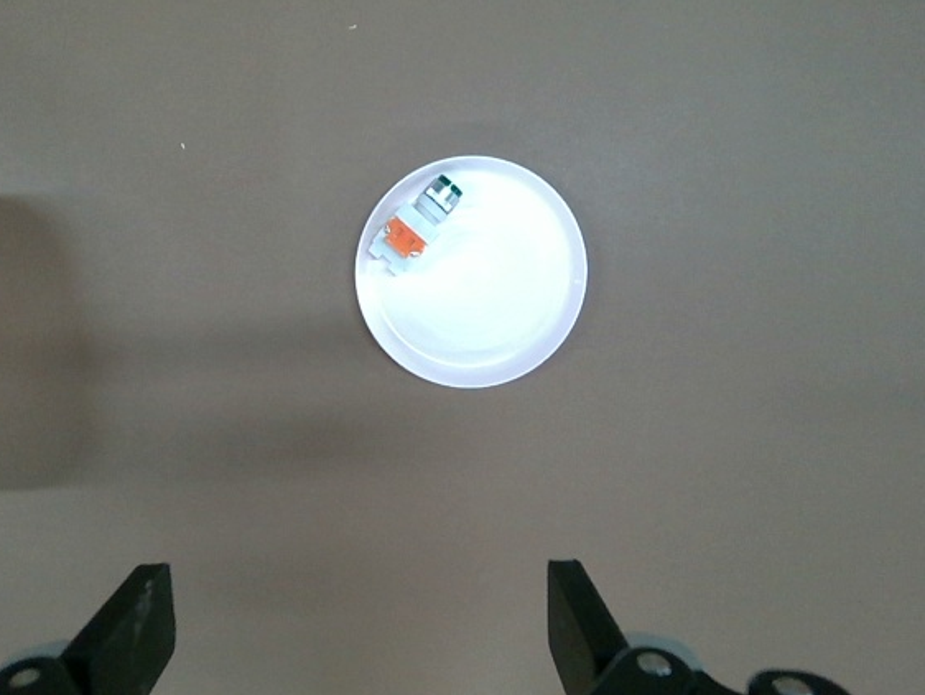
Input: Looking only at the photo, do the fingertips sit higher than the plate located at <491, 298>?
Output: no
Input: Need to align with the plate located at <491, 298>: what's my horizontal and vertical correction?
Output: 8.8 cm right, 5.3 cm up
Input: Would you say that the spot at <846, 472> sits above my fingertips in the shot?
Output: yes
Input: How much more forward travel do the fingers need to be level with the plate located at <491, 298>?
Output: ~36.9 cm
